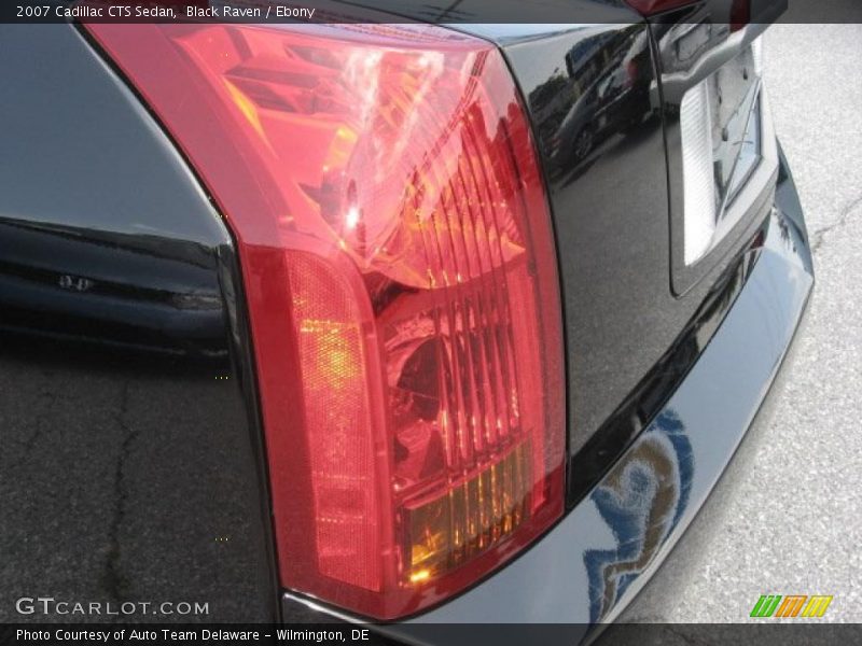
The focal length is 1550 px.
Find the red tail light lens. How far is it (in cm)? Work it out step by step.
Position in the image: (381, 291)
Endpoints: (304, 28), (463, 584)
Size in the image = sqrt((463 - 304)**2 + (584 - 28)**2) = 578 px
Physical size ~ 40.0 cm
Depth = focal length * physical size / size in the image = 1550 * 40.0 / 578 = 107.3 cm
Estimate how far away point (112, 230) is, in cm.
107.0
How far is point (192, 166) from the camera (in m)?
1.036
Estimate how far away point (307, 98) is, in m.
1.042
